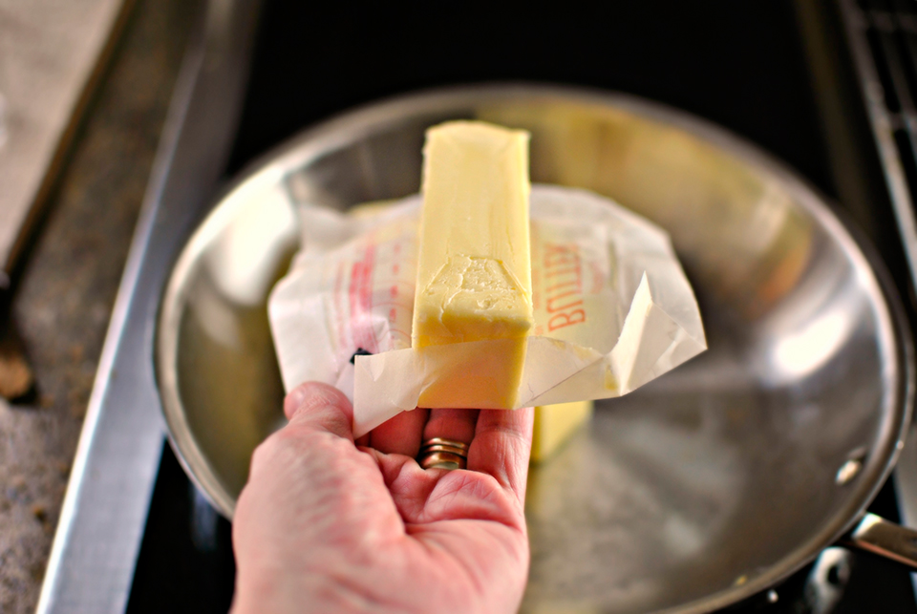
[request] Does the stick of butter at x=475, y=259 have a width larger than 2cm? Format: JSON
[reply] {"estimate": true}
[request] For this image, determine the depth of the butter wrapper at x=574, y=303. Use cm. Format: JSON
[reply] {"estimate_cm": 25.6}
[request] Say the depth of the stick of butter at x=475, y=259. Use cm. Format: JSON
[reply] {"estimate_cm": 22.7}
